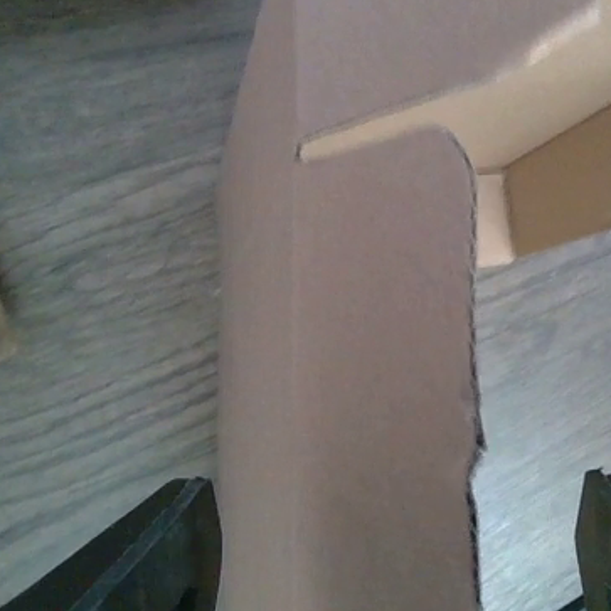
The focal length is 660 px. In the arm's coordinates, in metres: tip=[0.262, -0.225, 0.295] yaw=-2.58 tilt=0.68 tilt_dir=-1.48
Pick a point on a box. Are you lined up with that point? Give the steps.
Box: at (502, 15)
Spot straight below the gripper: (399, 513)
Gap right in the image ≈ 0.010 m
Gap up in the image ≈ 0.070 m
Image right, in the arm's axes = (cos(yaw), sin(yaw)) = (cos(-2.58), sin(-2.58)) = (-0.846, -0.533)
Image up, in the arm's axes = (-sin(yaw), cos(yaw)) = (0.533, -0.846)
Move = gap right × image right + gap up × image up = 0.010 × (-0.846, -0.533) + 0.070 × (0.533, -0.846) = (0.029, -0.065) m
Goal = tip + move = (0.262, -0.225) + (0.029, -0.065) = (0.291, -0.290) m
Distance to move = √(0.029² + (-0.065)²) = 0.071 m
Lined up (within 0.02 m)? 0.071 ≥ 0.02, so no
